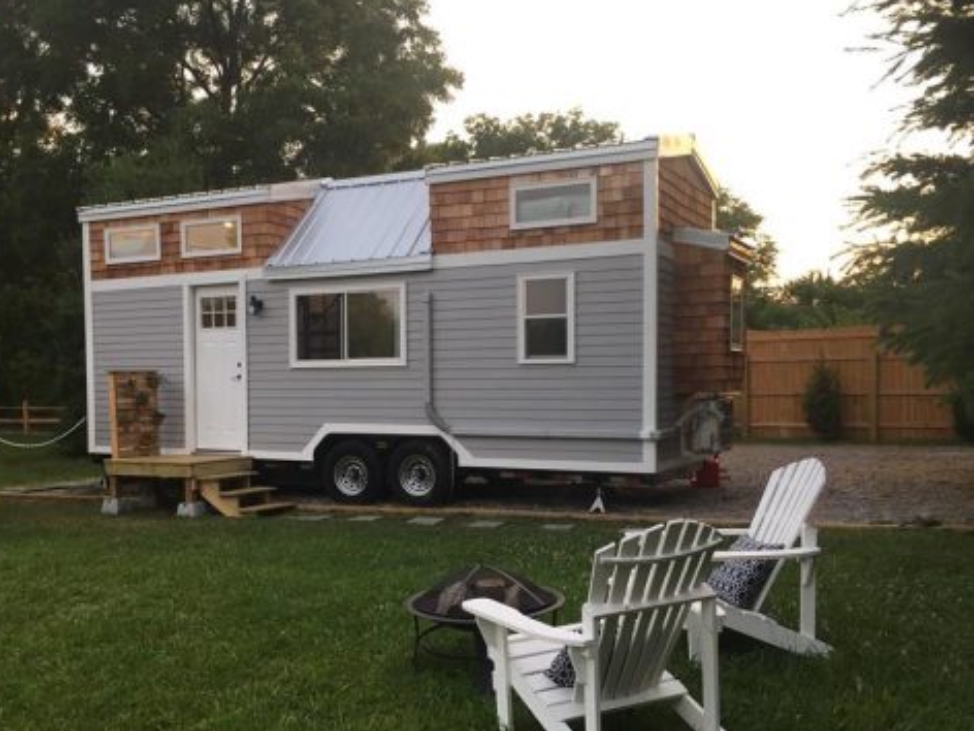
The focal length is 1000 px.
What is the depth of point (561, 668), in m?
3.624
